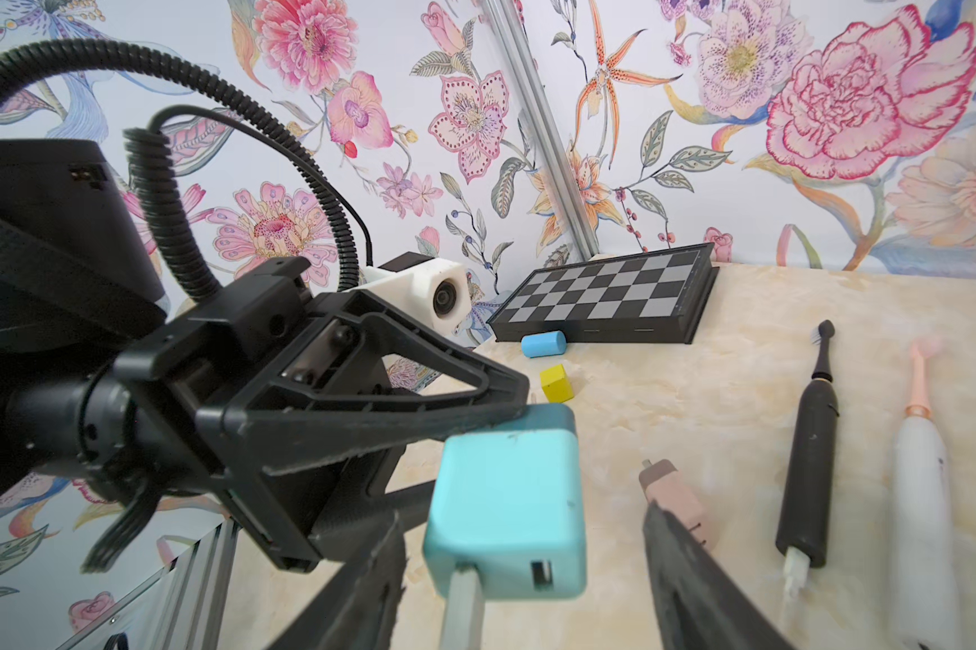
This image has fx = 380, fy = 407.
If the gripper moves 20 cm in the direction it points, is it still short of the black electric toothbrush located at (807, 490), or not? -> no
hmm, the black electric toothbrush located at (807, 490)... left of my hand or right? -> right
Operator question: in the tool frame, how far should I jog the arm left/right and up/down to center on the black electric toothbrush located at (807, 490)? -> 17.6 cm right, 10.7 cm down
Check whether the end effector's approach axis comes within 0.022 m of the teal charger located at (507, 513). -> yes
